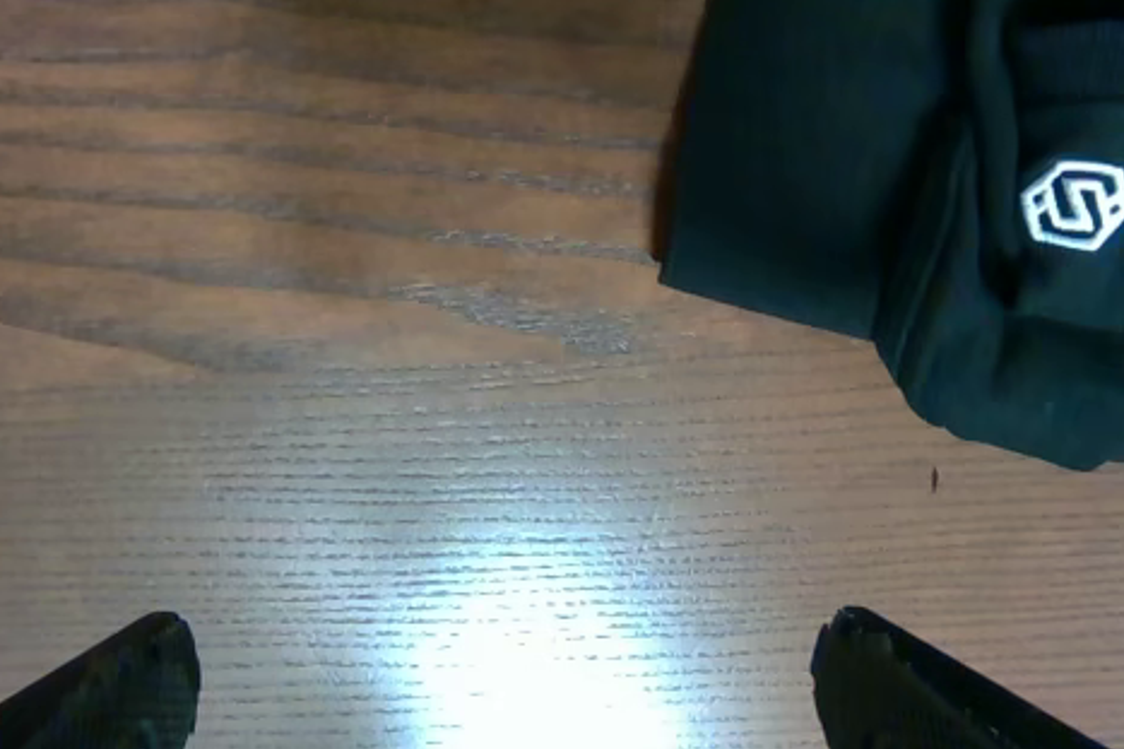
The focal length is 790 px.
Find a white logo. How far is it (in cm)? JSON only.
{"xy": [1077, 201], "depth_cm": 14.9}
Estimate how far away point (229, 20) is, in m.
0.17
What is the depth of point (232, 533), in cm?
19.2
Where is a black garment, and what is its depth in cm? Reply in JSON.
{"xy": [932, 68], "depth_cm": 17.2}
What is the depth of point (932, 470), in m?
0.20
